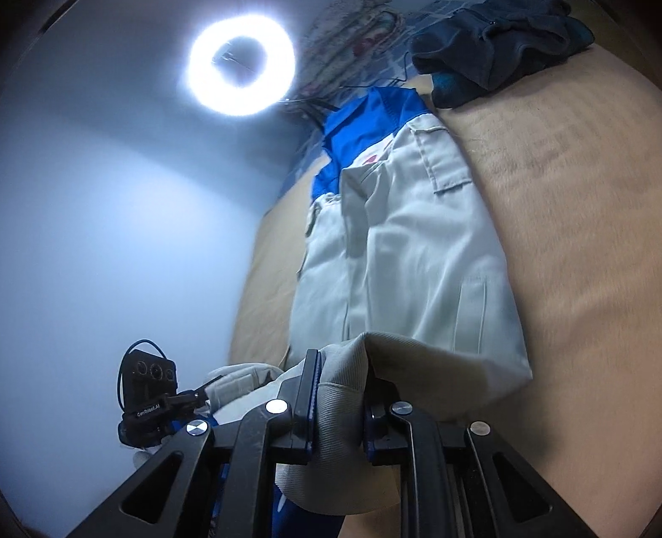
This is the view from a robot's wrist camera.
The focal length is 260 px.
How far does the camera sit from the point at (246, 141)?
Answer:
The camera is 913 millimeters from the point at (246, 141).
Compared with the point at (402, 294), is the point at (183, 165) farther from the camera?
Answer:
yes
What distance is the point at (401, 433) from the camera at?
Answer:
I'd estimate 70 millimeters.
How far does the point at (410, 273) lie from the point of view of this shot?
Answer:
Looks like 234 millimeters.
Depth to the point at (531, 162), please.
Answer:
It's roughly 170 millimeters from the lens.
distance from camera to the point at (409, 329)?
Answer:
It's roughly 211 millimeters from the lens.
